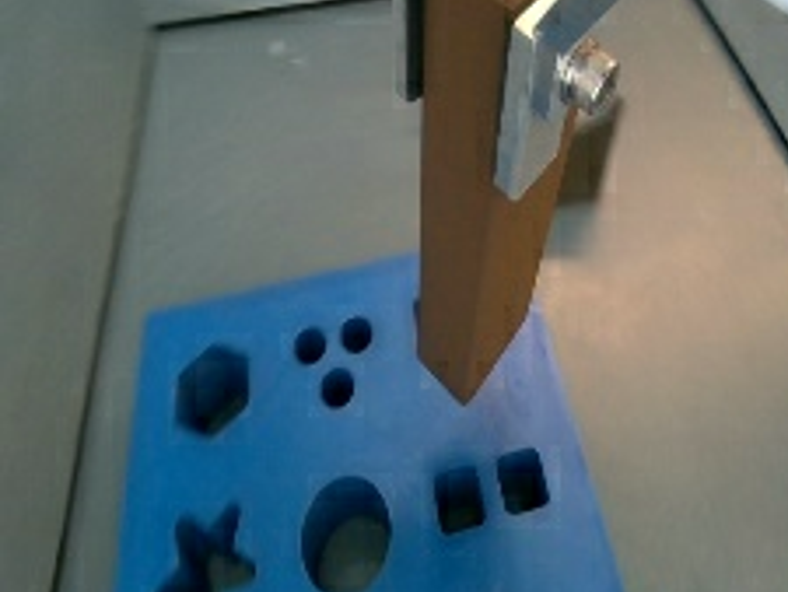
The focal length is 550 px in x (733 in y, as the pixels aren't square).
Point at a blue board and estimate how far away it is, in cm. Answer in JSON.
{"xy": [278, 418], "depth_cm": 28.9}
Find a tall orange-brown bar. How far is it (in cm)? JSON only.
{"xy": [481, 250], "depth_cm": 16.9}
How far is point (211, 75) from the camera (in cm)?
49.9
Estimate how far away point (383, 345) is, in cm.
31.0
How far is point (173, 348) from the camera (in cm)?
30.9
